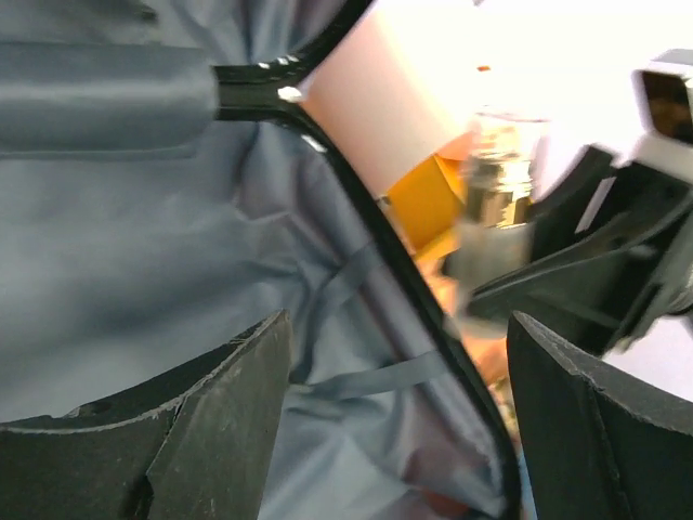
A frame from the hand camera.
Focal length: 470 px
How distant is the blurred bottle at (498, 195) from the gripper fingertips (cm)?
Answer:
Something like 9 centimeters.
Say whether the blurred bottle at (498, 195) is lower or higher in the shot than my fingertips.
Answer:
In the shot, the blurred bottle at (498, 195) appears higher than the fingertips.
